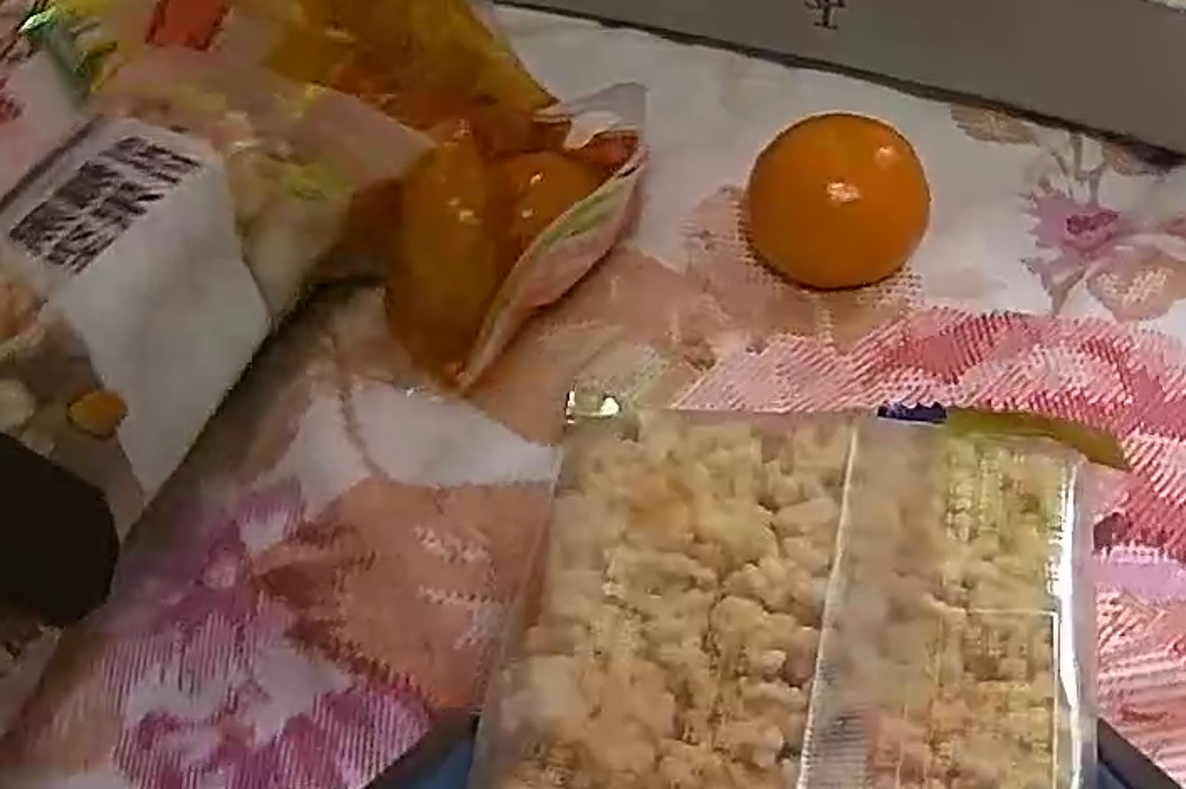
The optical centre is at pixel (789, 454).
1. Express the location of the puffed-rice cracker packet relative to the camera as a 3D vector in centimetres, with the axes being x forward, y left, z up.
(12.1, -0.1, -2.8)
